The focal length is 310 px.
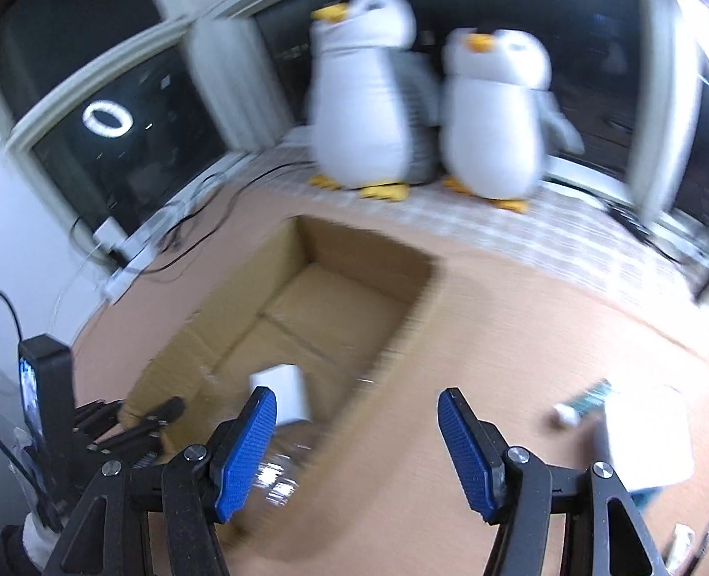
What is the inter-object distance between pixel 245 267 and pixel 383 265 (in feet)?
0.417

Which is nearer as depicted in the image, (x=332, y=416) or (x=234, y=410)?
(x=332, y=416)

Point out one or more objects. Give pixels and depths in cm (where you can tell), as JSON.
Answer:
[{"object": "white block", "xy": [647, 445]}, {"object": "small teal-labelled tube", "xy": [584, 403], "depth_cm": 16.3}]

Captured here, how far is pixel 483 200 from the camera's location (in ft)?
1.131

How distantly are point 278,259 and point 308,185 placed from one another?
0.683 ft

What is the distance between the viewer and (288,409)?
20.9 centimetres

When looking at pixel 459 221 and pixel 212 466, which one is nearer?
pixel 212 466

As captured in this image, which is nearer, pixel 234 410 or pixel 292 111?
pixel 234 410

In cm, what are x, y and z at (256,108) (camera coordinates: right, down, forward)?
(-20.7, -38.9, 55.7)

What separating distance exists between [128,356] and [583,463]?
0.517 meters

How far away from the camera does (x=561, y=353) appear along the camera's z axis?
20.5 cm

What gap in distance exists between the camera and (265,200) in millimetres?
471

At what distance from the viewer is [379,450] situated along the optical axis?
0.654 ft

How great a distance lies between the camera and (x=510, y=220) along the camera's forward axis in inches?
12.30

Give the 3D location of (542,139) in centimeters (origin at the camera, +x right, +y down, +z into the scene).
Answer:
(19.3, -15.9, 24.8)

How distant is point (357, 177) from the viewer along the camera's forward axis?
0.387 meters

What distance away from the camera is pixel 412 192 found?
385mm

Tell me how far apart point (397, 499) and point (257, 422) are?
14.3 centimetres
